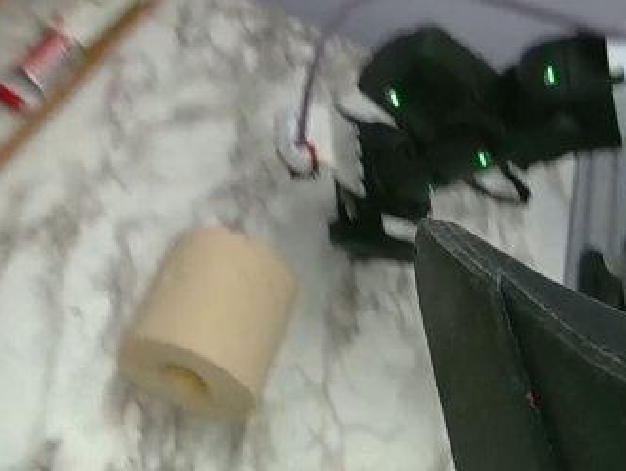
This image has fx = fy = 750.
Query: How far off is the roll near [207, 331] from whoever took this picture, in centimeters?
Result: I'd say 52.8cm.
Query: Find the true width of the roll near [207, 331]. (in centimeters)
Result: Somewhere near 10.7cm.
